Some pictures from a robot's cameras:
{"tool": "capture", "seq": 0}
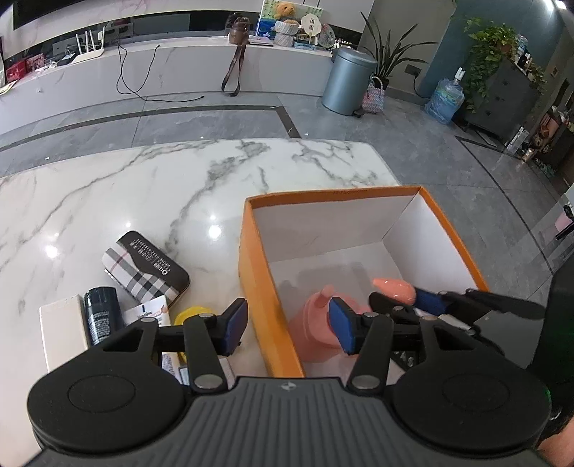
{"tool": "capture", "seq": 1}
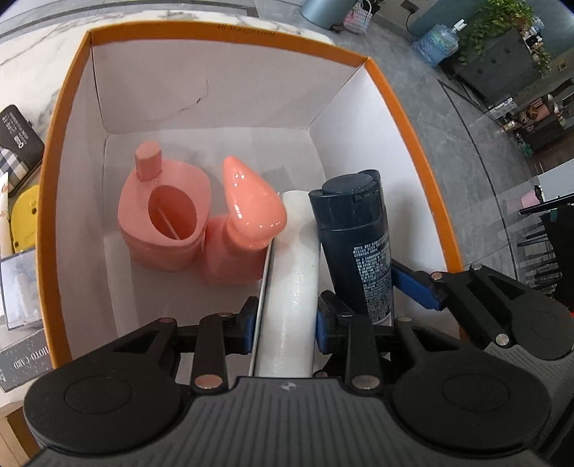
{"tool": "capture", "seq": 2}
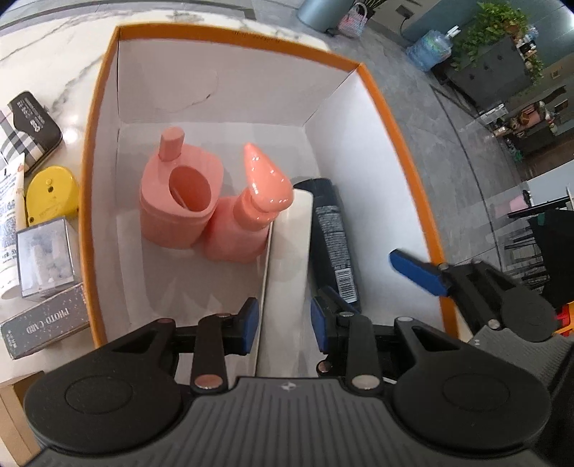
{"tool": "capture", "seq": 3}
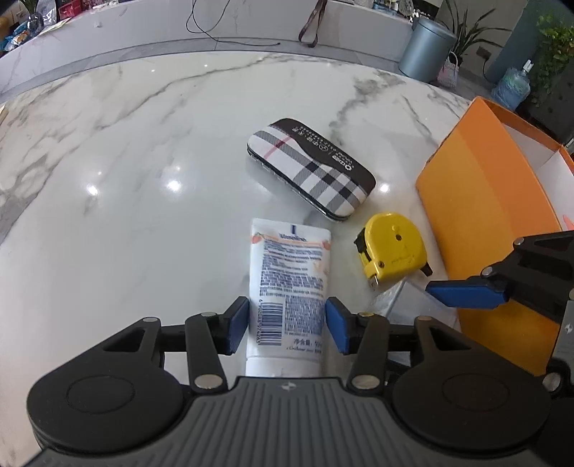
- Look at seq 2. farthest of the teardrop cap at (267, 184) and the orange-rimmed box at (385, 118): orange-rimmed box
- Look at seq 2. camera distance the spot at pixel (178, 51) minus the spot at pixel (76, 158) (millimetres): -31
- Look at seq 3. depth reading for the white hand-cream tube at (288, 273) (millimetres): 161
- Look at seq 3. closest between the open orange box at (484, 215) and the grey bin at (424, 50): open orange box
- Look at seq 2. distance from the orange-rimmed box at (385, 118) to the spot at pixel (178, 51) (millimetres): 174
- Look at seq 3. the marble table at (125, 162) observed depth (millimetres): 204
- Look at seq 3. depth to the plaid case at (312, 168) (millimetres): 200
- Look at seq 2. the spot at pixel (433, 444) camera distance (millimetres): 36
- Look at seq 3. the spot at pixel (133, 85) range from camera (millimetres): 258
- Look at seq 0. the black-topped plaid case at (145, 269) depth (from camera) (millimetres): 256
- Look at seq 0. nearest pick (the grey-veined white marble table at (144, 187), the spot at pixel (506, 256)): grey-veined white marble table at (144, 187)
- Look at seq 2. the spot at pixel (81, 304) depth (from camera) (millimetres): 115
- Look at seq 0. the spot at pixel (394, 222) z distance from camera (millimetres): 341
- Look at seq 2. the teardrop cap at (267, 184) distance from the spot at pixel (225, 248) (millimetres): 65
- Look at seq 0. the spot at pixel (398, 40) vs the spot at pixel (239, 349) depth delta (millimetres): 1180
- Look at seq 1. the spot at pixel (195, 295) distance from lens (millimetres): 188
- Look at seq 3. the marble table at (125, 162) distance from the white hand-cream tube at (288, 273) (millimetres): 178
